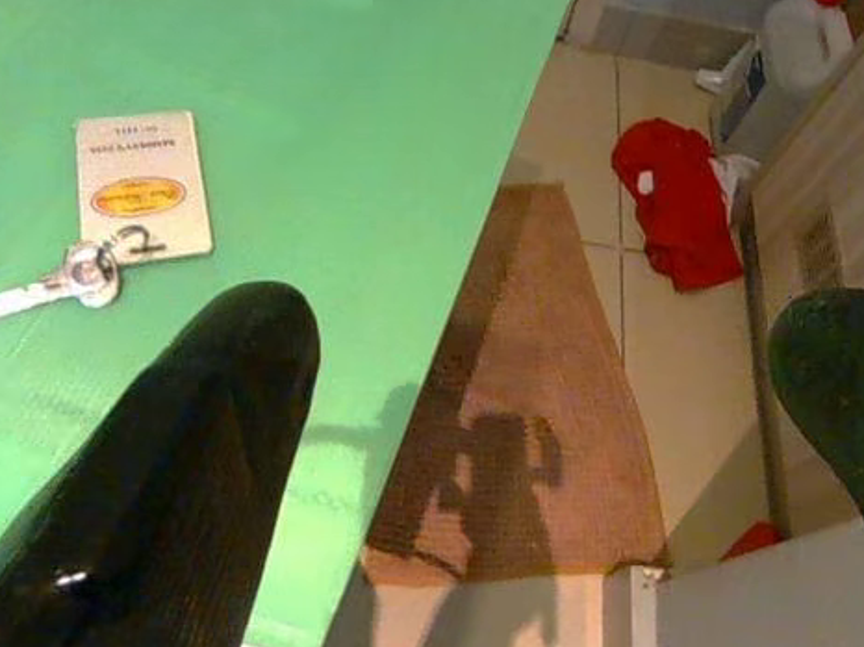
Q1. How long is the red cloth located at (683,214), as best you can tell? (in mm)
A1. Best guess, 238 mm.

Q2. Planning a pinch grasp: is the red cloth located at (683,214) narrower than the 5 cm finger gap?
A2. no

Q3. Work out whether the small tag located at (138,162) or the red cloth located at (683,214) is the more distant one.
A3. The red cloth, it's more distant.

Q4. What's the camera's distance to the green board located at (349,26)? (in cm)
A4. I'd estimate 40.3 cm.

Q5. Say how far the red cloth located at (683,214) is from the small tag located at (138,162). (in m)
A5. About 0.755 m.

